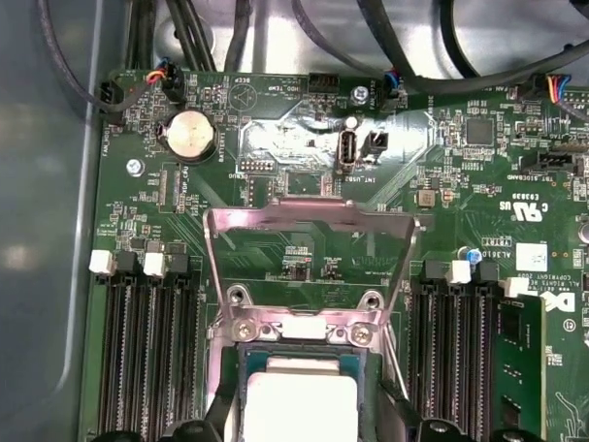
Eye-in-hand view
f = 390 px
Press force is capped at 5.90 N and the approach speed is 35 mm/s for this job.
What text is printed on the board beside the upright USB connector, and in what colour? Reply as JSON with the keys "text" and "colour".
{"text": "INT USB", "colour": "white"}
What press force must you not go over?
5.90 N
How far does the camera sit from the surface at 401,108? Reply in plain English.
Close to 166 mm.
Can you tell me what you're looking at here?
I'm looking down at a green computer motherboard in a metal case, with banks of long dark slots on both sides and a flat silver-topped part at the bottom centre.
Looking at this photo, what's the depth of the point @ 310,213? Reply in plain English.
Close to 158 mm.
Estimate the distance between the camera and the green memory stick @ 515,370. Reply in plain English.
It's 135 mm away.
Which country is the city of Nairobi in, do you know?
Nairobi is in Kenya.
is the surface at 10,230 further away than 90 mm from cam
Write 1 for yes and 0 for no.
1
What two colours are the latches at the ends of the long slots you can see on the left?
Black and white
